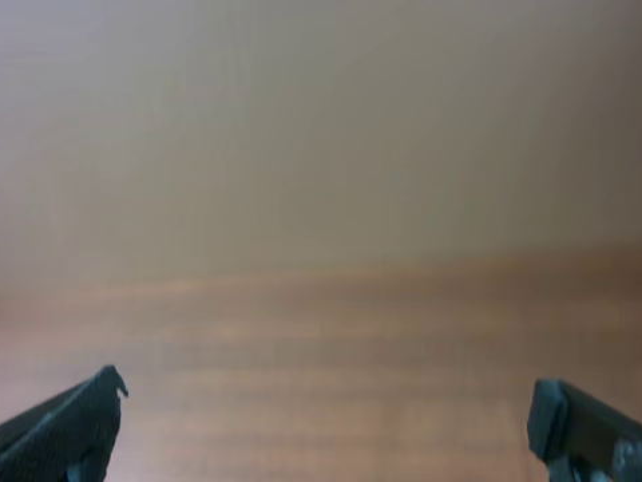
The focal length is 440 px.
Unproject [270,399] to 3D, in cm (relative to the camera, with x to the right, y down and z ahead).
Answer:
(-4.8, 15.4, 42.3)

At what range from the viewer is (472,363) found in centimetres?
41.6

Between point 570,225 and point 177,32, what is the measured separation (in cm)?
59.8

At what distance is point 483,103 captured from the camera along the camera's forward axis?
55.2 centimetres

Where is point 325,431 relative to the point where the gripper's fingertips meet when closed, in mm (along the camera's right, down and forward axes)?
(2, 130, 280)

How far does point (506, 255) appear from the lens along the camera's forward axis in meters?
0.599

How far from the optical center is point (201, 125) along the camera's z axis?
62.8 centimetres

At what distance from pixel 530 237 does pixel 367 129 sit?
28.0 centimetres

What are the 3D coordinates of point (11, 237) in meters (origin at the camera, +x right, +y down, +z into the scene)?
(-0.547, -0.006, 0.774)

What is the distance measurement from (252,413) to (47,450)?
1.193ft

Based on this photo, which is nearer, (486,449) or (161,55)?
(486,449)

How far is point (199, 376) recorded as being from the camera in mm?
476

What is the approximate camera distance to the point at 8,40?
2.039 feet

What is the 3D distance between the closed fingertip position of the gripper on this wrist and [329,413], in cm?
32.3

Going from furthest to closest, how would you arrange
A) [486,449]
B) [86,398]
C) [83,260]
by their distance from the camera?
1. [83,260]
2. [486,449]
3. [86,398]

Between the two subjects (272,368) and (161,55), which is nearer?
(272,368)

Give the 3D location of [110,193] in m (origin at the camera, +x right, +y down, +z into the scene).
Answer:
(-0.338, -0.076, 0.703)

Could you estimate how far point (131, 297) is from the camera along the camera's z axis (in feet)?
2.276

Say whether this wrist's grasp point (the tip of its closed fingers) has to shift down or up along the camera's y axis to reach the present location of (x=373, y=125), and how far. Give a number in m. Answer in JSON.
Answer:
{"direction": "up", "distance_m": 0.191}

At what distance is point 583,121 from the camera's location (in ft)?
1.770

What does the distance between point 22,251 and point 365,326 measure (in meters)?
0.655

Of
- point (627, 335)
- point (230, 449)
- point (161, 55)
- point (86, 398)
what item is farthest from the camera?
point (161, 55)

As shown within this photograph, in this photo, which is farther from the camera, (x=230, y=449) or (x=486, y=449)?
(x=230, y=449)

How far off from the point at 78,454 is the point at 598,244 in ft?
2.148

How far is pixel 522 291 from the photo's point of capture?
1.672 feet

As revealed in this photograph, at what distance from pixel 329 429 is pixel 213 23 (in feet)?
1.662

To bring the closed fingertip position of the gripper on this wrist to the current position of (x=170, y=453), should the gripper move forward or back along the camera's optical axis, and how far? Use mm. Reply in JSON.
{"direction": "forward", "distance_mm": 290}
